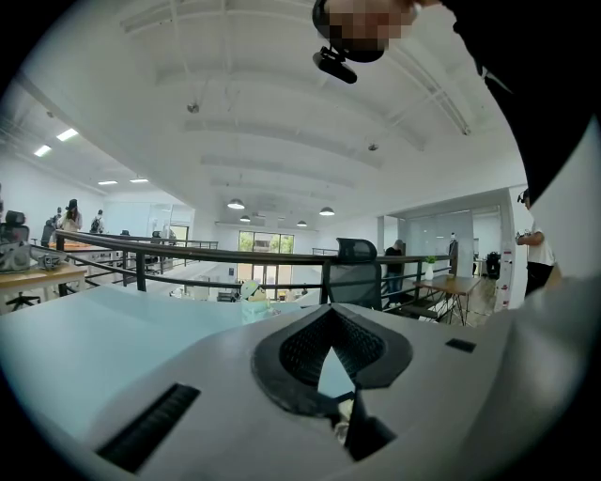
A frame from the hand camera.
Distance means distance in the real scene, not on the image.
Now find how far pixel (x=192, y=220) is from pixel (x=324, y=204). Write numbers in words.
Eighteen feet
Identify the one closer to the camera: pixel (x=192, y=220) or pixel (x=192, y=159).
Pixel (x=192, y=159)
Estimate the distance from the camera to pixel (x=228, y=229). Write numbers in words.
Twenty feet
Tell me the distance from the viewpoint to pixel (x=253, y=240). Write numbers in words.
Twenty-one feet
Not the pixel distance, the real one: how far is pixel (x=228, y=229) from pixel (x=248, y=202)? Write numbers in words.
Five feet
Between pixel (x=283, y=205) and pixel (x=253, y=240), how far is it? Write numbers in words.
Seven feet
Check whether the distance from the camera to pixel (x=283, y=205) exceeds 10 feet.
Yes
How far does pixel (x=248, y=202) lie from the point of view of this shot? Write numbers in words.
Nineteen feet
